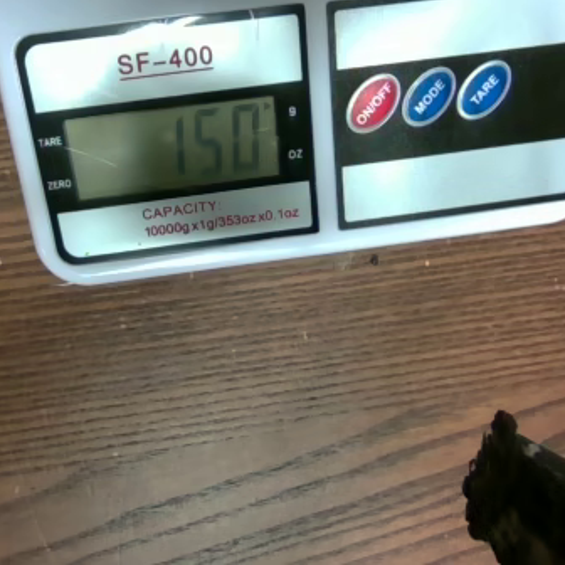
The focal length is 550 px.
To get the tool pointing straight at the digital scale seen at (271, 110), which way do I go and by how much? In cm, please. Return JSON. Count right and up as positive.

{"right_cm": 1.1, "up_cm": 4.7}

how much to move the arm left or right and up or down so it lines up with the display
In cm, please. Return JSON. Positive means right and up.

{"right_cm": -0.7, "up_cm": 3.9}

